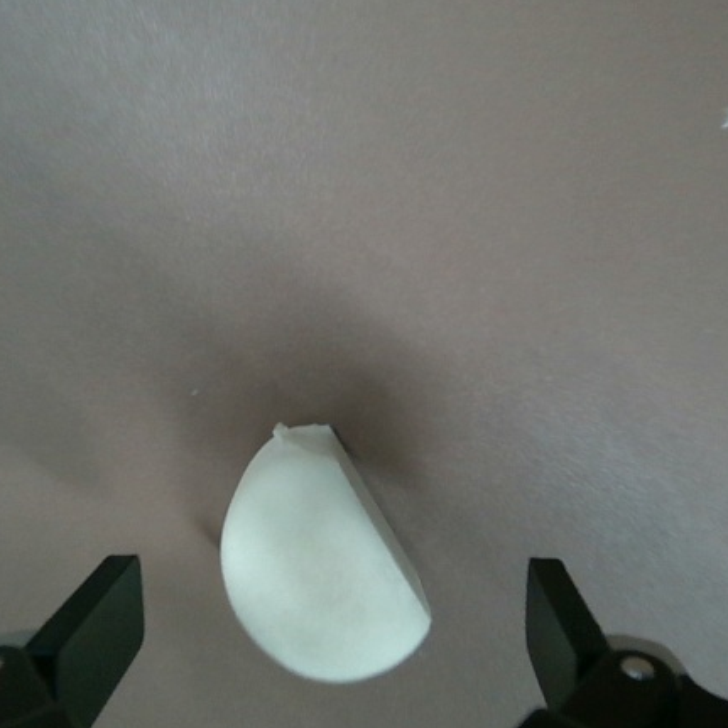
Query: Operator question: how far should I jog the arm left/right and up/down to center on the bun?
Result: 0.3 cm left and 0.9 cm up in the gripper's frame.
